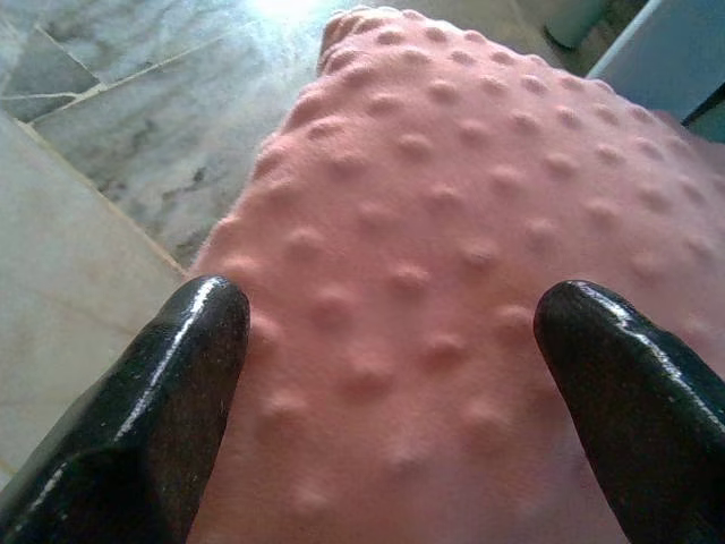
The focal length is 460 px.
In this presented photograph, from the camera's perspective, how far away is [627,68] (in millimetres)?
210

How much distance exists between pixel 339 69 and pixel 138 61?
53.8 centimetres

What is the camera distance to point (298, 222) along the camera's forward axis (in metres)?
0.121

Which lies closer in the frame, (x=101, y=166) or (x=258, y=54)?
(x=101, y=166)

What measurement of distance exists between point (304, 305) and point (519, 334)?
0.168 feet

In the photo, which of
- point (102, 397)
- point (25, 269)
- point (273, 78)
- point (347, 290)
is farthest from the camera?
point (273, 78)

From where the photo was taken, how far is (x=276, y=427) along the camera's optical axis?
9.3 centimetres

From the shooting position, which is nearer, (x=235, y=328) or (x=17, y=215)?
(x=235, y=328)

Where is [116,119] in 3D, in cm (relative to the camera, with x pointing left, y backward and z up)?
(29.2, -53.6, 17.5)

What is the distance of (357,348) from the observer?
104 mm

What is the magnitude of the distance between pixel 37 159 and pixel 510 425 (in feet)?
1.850

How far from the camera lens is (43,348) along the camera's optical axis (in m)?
0.414

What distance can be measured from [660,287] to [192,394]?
11.9 cm

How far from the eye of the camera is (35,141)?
0.494 m

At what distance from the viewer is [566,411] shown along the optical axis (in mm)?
99

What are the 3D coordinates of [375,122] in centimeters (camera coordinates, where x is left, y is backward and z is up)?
(-0.3, -14.1, 4.5)

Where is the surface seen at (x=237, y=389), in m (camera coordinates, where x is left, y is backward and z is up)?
(0.027, -0.097, -0.025)

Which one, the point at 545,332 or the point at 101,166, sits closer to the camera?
the point at 545,332

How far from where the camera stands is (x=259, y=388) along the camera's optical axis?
0.097m

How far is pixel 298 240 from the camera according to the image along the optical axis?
11.8 centimetres

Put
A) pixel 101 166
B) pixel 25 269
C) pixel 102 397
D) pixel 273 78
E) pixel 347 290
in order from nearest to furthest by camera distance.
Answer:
1. pixel 102 397
2. pixel 347 290
3. pixel 25 269
4. pixel 101 166
5. pixel 273 78

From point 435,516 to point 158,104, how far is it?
601 millimetres

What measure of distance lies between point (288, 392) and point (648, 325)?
0.226 feet
